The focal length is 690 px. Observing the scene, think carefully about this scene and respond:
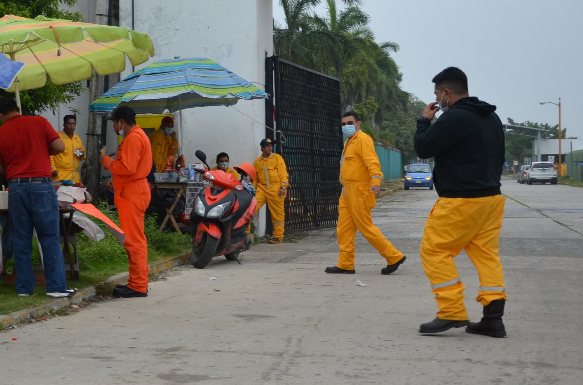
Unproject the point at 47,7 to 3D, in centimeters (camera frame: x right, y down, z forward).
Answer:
(-343, -260, 973)

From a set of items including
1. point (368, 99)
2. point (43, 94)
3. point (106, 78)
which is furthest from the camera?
point (368, 99)

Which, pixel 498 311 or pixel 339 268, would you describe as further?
pixel 339 268

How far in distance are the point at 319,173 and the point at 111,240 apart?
5.69 metres

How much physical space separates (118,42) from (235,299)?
3279 millimetres

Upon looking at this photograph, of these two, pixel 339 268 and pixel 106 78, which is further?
pixel 106 78

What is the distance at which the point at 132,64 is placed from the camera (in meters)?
7.91

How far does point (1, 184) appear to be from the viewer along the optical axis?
261 inches

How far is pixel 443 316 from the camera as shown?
4996 mm

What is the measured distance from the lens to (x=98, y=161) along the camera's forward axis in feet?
40.3

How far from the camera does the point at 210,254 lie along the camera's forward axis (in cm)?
855

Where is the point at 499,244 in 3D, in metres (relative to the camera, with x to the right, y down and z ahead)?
(3.35, 0.83, 11.13)

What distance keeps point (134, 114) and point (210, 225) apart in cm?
218

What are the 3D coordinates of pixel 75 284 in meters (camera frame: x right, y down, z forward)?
(-2.11, 0.90, 6.76)

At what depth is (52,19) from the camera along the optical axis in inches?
272

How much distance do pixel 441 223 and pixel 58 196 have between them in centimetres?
363

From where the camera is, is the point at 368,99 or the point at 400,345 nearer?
the point at 400,345

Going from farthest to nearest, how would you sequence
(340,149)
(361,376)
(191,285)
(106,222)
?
(340,149)
(191,285)
(106,222)
(361,376)

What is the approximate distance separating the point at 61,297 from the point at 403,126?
65.8 meters

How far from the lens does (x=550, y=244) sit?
437 inches

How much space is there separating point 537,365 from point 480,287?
817 mm

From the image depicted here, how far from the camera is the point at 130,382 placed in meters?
3.92

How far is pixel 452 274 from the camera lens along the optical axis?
493cm
